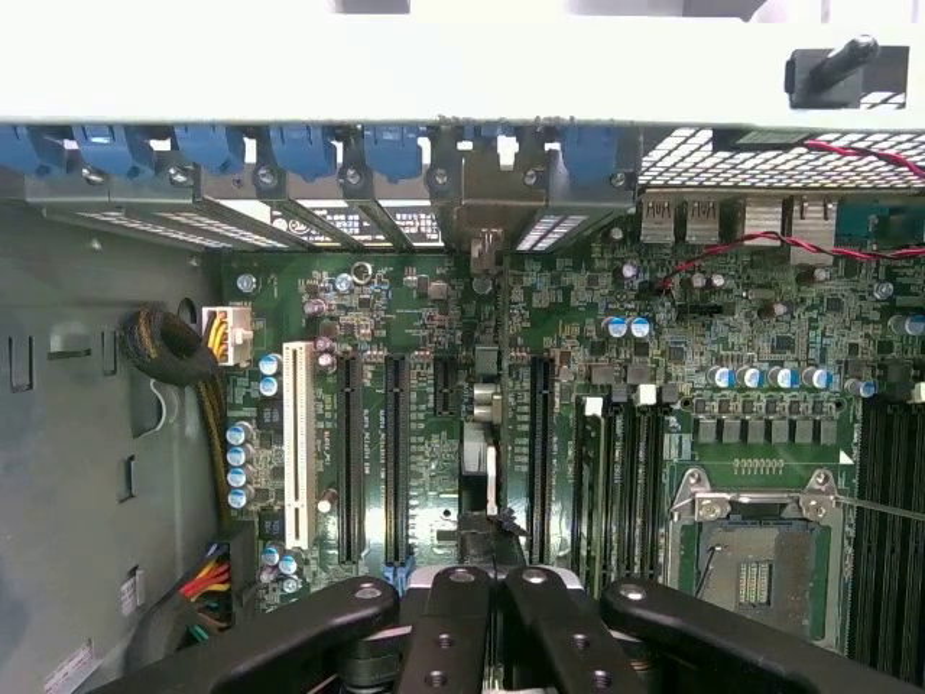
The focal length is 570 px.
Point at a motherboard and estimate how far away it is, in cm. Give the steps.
Location: (662, 430)
Edge pixels: (227, 405), (862, 452)
Span in pixels = √((862 − 227)² + (452 − 405)²) = 637 px
True span ≈ 27.7 cm
Distance from the camera = focal length × true span / span in pixels = 570 × 27.7 / 637 = 24.8 cm
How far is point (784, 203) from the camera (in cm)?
21.3
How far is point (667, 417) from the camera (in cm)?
24.3
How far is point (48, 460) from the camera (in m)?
0.15
